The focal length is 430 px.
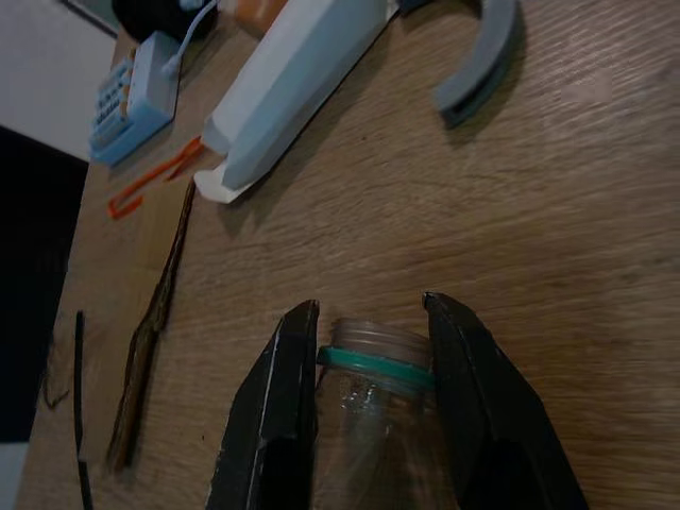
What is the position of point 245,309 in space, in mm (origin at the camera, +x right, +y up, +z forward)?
(-38, -23, 171)

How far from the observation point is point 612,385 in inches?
3.48

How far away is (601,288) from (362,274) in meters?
0.07

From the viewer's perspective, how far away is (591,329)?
3.66 inches

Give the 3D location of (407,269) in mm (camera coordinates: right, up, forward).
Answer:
(19, -5, 126)

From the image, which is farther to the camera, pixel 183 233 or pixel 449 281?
pixel 183 233

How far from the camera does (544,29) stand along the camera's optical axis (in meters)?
0.12

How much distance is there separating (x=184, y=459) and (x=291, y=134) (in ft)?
0.46

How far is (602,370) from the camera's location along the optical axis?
90 millimetres

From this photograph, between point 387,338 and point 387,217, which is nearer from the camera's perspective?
point 387,338

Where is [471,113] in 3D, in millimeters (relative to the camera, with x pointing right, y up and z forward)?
(37, 41, 125)

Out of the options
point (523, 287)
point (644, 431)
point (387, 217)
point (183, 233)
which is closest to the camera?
point (644, 431)

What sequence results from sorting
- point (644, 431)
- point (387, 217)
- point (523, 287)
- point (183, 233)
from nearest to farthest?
point (644, 431) < point (523, 287) < point (387, 217) < point (183, 233)

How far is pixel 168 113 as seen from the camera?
29.2 cm

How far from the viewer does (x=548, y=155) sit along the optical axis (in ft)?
0.35

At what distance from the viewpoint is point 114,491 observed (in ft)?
0.66

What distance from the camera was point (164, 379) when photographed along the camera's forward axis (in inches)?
7.76

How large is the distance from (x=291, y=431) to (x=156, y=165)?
267mm

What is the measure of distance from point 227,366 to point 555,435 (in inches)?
5.07

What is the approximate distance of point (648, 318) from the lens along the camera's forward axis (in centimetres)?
8.7

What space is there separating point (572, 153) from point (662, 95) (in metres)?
0.02

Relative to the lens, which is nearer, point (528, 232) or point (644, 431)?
point (644, 431)
